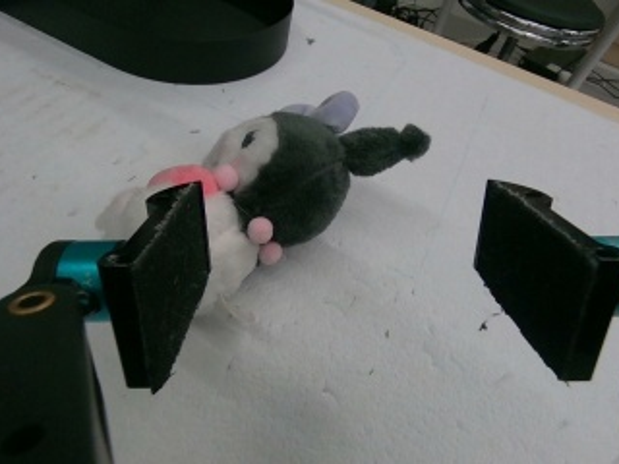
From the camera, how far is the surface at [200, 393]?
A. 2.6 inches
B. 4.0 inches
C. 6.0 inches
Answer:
C.
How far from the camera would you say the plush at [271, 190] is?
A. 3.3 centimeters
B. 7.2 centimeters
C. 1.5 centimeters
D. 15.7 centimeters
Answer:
D.
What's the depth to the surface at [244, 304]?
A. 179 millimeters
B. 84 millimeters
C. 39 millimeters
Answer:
A.
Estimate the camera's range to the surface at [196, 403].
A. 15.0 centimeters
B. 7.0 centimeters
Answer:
A.
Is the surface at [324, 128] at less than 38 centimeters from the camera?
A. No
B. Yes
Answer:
B.
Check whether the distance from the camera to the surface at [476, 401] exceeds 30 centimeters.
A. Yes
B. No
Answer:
B.
